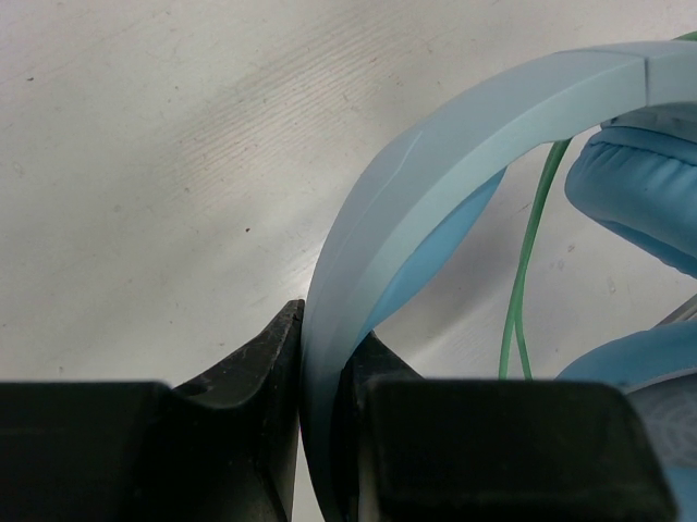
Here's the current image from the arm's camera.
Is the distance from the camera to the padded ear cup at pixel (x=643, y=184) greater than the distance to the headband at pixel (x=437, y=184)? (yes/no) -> Yes.
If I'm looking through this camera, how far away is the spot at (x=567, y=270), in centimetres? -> Approximately 32.7 cm.
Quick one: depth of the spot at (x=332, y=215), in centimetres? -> Close to 27.8 cm.
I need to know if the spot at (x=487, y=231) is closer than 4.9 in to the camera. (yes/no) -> No.
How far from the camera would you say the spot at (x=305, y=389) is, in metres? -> 0.099 m from the camera.
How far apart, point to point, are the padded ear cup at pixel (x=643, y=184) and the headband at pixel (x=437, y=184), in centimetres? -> I get 7.0 cm.
